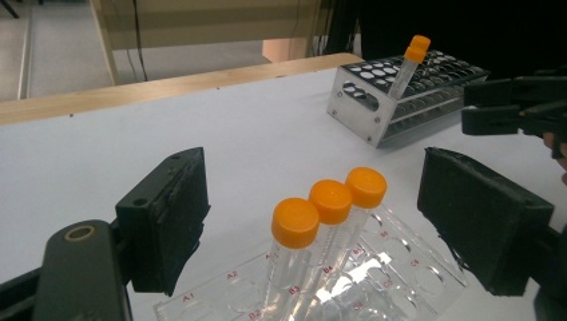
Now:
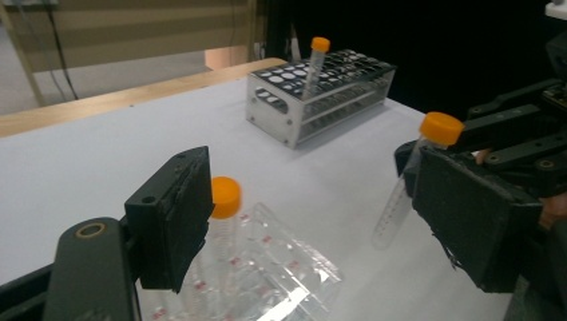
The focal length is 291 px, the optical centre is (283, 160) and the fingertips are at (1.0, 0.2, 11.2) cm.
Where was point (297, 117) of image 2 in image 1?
[387, 115]
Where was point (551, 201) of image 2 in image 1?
out of view
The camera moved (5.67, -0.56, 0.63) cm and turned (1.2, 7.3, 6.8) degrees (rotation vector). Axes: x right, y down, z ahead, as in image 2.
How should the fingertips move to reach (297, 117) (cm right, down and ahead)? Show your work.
Match in image 1: (387, 115)
Lens distortion: small
Corrected for the turn = (387, 115) rotated by (-1.2, -7.3, -6.8) degrees = (341, 113)
Disparity in x = 341 - 297 = 44 px
Pixels from centre = 341 - 283 = 58 px
Depth = (focal length * move right - pixels from centre * move ahead) / disparity = (291 * 5.67 - 58 * 0.63) / 44 = (1649.97 - 36.54) / 44 = 1613.43 / 44 = 36.7 cm
Right of the camera = (x - centre x) * depth / focal length = (297 - 283) * 36.7 / 291 = 1.8 cm
Down from the camera = (y - centre y) * depth / focal length = (117 - 160) * 36.7 / 291 = -5.4 cm
From the fingertips = (right, down, depth) - fingertips = (1.8, -5.4, 36.7) - (1.0, 0.2, 11.2) = (0.8, -5.6, 25.5) cm
Would closing now pinch that exact spot? no
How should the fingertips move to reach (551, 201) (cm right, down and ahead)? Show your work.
Match in image 1: out of view, so can't triangulate
Depth by eye: about 15.9 cm
Right of the camera: about 14.8 cm
Down from the camera: about 2.3 cm
From the fingertips = (right, down, depth) - fingertips = (14.8, 2.3, 15.9) - (1.0, 0.2, 11.2) = (13.8, 2.1, 4.7) cm
Would closing now pinch that exact spot? no
